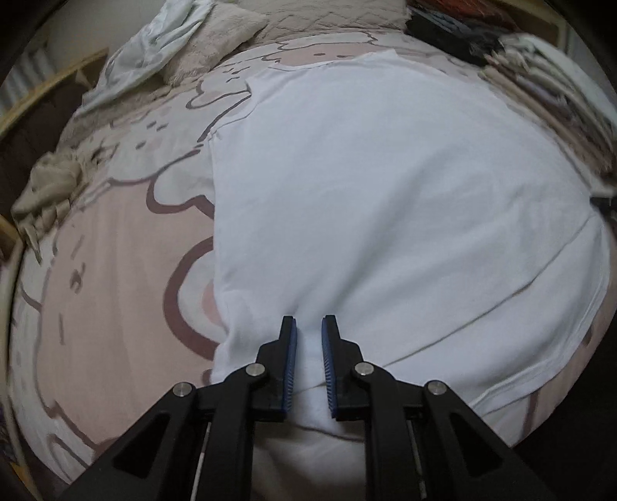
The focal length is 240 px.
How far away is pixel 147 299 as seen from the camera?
132mm

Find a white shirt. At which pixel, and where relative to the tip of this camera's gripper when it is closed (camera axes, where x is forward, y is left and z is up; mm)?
(378,200), offset (9, -45, 74)

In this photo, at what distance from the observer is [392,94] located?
0.22 metres

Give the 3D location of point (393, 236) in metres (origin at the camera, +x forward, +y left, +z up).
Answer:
(0.128, -0.049, 0.016)

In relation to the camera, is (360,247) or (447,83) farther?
(447,83)

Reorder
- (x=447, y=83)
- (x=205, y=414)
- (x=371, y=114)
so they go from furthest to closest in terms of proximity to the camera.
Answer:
(x=447, y=83) → (x=371, y=114) → (x=205, y=414)

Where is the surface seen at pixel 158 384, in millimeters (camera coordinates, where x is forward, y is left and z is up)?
(103, 84, -67)

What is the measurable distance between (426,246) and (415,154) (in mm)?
88

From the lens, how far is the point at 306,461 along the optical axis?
8.1 cm

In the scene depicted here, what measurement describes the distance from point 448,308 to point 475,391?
4.6 cm

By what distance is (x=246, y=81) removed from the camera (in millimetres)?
321

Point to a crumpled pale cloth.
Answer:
[150, 50]

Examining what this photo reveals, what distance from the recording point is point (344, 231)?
0.437ft

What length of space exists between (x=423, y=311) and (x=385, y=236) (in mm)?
47

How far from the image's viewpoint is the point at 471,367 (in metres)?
0.09

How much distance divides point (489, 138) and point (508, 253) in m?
0.16

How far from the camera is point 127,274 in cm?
14.7

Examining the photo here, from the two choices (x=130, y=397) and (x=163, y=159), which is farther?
(x=163, y=159)

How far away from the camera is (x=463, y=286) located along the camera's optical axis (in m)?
0.11
